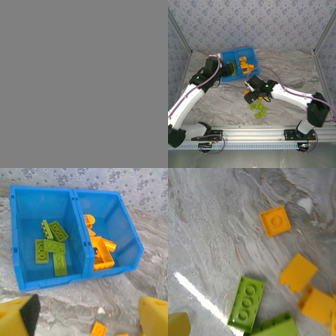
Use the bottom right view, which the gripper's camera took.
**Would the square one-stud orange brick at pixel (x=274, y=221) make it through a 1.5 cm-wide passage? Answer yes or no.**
no

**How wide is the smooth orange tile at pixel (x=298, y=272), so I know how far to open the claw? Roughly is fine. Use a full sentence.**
The true width of the smooth orange tile at pixel (x=298, y=272) is 3 cm.

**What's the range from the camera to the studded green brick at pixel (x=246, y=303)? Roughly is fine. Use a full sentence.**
In camera coordinates, the studded green brick at pixel (x=246, y=303) has a depth of 20 cm.

